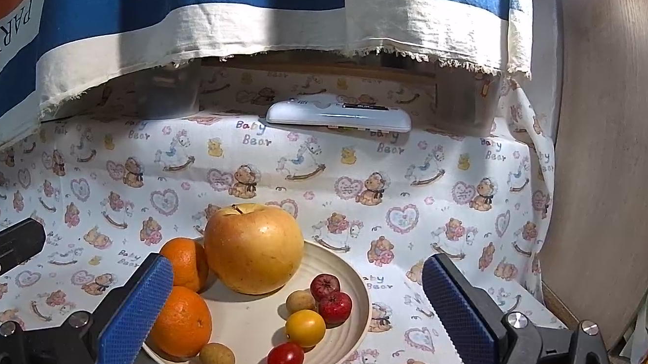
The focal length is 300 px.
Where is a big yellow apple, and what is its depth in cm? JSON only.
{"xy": [253, 243], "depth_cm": 21.8}
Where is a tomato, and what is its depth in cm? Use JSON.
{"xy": [286, 358], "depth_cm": 15.9}
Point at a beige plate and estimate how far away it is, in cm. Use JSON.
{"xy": [245, 322], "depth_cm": 21.1}
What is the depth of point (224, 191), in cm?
30.3
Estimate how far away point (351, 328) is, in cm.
20.3
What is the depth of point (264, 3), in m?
0.252
